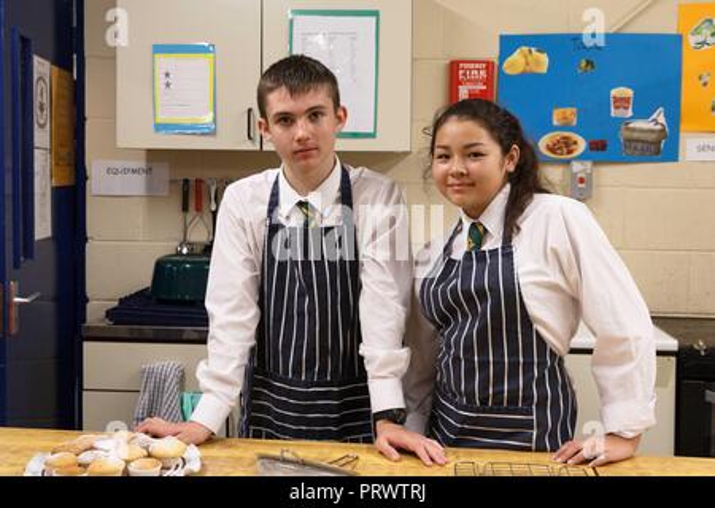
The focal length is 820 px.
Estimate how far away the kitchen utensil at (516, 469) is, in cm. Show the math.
Edges: (453, 468), (592, 468)
Real span ~ 21.5 cm
Apparent span = 592 - 453 = 139 px
Distance from the camera = focal length * real span / apparent span = 820 * 21.5 / 139 = 126.8 cm
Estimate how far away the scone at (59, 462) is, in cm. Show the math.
Edges: (44, 464), (77, 460)
Real span ~ 4.8 cm
Apparent span = sqrt((77 - 44)**2 + (464 - 460)**2) = 33 px
Distance from the camera = focal length * real span / apparent span = 820 * 4.8 / 33 = 119.3 cm
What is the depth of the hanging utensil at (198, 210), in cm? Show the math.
Edges: (207, 184), (201, 241)
Real span ~ 20.8 cm
Apparent span = sqrt((207 - 201)**2 + (241 - 184)**2) = 57 px
Distance from the camera = focal length * real span / apparent span = 820 * 20.8 / 57 = 299.2 cm
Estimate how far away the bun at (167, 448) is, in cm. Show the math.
Edges: (147, 450), (187, 445)
Real span ~ 6.1 cm
Apparent span = sqrt((187 - 147)**2 + (450 - 445)**2) = 40 px
Distance from the camera = focal length * real span / apparent span = 820 * 6.1 / 40 = 125.0 cm
